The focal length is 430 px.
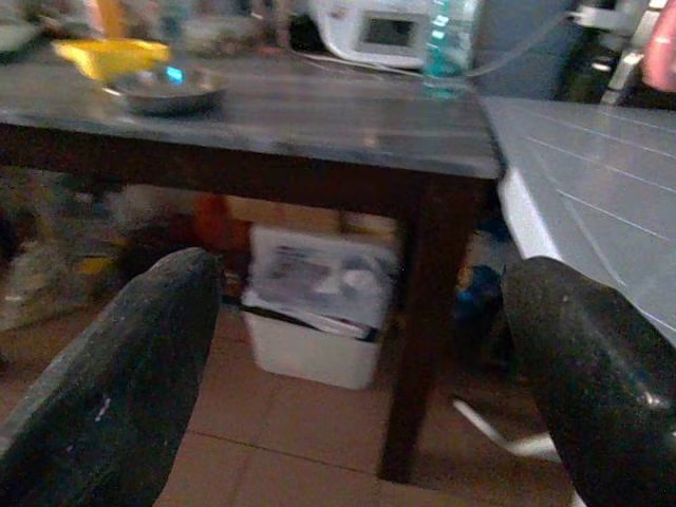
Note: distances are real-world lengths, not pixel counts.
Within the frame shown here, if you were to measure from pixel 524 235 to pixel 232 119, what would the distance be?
35.2 centimetres

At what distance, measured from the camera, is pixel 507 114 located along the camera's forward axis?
608 millimetres

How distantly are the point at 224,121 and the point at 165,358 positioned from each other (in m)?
0.480

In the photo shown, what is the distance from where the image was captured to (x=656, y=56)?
587 millimetres

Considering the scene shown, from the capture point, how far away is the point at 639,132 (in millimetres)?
558

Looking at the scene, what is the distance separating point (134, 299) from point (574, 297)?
75 millimetres

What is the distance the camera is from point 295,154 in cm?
47.6

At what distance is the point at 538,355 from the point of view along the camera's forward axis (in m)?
0.084

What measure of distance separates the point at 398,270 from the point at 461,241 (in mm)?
544

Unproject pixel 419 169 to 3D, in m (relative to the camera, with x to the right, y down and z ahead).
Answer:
(0.088, -0.084, 0.465)

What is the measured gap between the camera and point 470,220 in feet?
1.625

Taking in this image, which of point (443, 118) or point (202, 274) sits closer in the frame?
point (202, 274)

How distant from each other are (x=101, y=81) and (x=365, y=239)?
655 millimetres

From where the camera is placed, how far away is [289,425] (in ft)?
3.162

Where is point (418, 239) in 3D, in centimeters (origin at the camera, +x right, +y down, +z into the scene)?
(10.0, -1.0, 53.4)

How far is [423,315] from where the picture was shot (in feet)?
1.967

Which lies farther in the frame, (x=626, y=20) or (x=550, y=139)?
(x=626, y=20)

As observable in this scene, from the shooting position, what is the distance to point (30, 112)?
51.5 cm

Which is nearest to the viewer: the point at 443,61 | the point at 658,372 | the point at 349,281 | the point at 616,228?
the point at 658,372

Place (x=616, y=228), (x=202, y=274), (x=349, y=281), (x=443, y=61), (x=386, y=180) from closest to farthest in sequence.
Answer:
(x=202, y=274)
(x=616, y=228)
(x=386, y=180)
(x=443, y=61)
(x=349, y=281)

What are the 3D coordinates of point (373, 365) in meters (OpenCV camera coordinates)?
(0.081, 0.279, 1.005)

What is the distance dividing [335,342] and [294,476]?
28.1 cm

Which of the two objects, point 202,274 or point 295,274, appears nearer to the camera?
point 202,274
